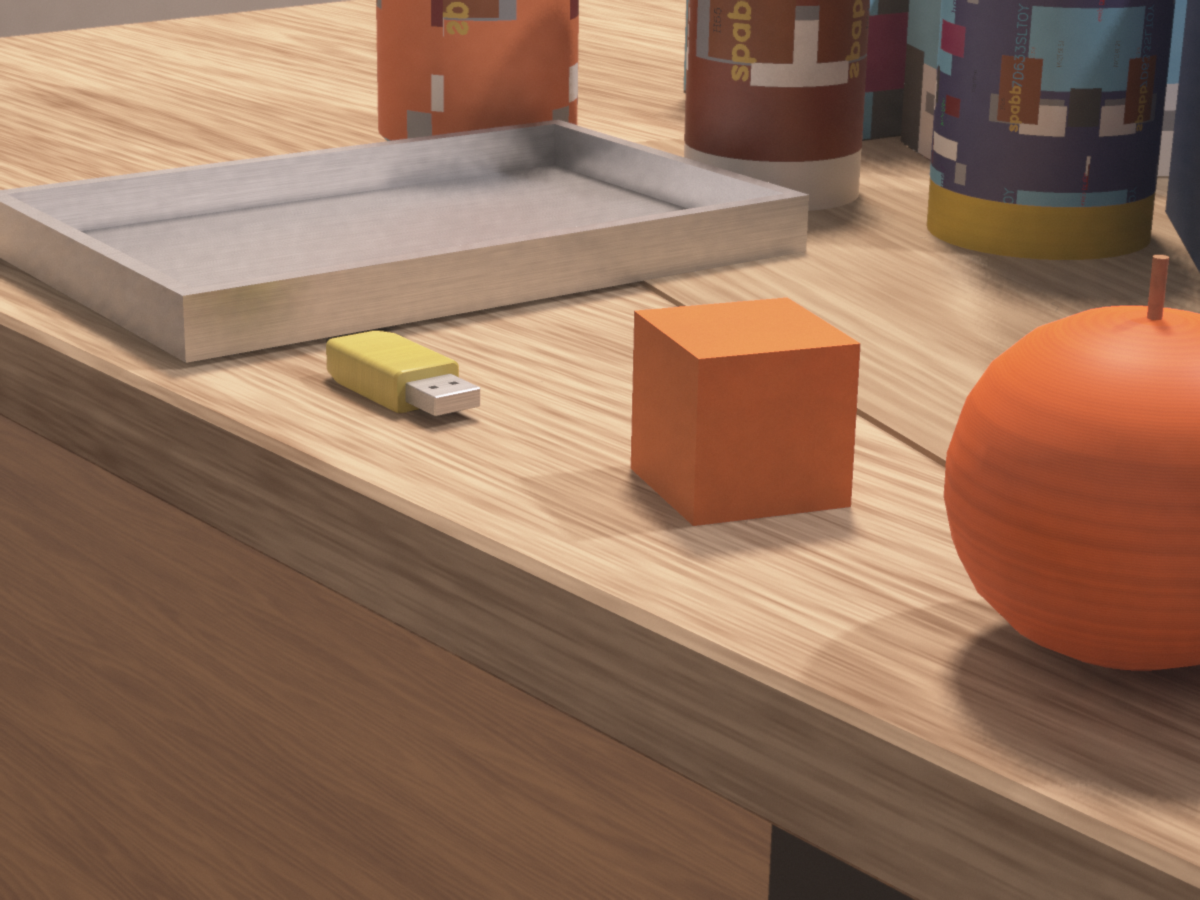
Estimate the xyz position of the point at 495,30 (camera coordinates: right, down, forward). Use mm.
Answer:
(-33, -131, 703)

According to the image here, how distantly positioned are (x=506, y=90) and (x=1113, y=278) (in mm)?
208

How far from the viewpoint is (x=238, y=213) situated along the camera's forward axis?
646 millimetres

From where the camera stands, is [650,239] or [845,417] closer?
[845,417]

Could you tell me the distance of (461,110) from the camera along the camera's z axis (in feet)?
2.334

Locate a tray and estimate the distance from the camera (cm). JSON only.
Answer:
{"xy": [381, 220], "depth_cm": 64.1}

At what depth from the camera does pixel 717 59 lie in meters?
0.665

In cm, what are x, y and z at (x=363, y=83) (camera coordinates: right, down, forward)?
(-9.0, -14.0, 86.2)

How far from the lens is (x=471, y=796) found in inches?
71.58

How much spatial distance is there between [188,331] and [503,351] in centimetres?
7.5

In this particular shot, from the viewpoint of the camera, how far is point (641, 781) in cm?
184.7

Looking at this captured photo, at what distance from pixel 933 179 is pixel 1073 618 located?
1.017 feet

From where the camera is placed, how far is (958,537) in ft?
1.216

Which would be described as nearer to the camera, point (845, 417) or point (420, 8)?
point (845, 417)

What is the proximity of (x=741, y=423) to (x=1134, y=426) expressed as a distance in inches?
4.07

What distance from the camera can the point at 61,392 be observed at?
54.5 cm

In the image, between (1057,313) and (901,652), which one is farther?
(1057,313)

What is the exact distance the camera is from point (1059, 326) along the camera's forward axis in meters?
0.368
